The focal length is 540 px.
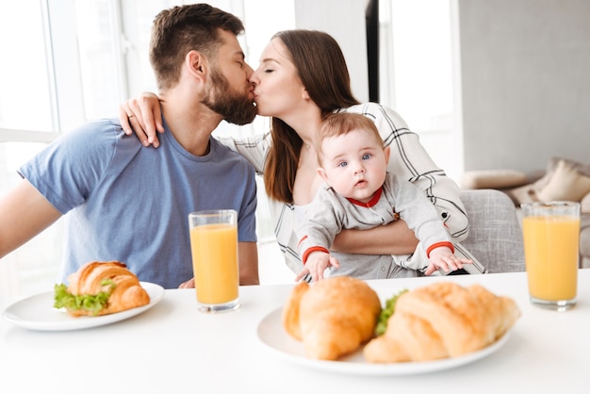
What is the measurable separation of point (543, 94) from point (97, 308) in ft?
20.1

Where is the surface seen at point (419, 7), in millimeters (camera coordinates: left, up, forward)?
(-1424, 2166, 6117)

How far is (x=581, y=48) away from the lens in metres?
5.86

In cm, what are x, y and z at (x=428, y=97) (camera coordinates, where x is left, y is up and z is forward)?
(-157, 117, 632)

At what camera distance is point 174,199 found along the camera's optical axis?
1.75 m

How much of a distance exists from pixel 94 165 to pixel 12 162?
137 centimetres

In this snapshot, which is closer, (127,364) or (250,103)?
(127,364)

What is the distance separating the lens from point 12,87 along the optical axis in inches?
109

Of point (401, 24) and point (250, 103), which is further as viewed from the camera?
point (401, 24)

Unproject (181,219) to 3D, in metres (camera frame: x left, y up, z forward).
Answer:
(0.38, -0.07, 1.77)

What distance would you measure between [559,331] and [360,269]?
3.09 feet

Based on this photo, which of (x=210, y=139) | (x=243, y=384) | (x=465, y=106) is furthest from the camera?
(x=465, y=106)

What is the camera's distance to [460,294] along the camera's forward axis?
2.16 feet

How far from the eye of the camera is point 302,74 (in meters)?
2.06

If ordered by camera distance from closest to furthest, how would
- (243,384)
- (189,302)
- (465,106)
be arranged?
(243,384)
(189,302)
(465,106)

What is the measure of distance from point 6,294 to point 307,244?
1779 millimetres

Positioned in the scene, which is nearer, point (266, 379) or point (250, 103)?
point (266, 379)

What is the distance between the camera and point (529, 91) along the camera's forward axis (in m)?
6.04

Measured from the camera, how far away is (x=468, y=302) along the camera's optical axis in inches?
25.4

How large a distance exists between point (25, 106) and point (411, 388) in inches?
114

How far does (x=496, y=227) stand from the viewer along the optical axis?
1.88 m

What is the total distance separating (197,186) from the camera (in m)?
1.82

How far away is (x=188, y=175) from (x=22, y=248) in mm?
1485
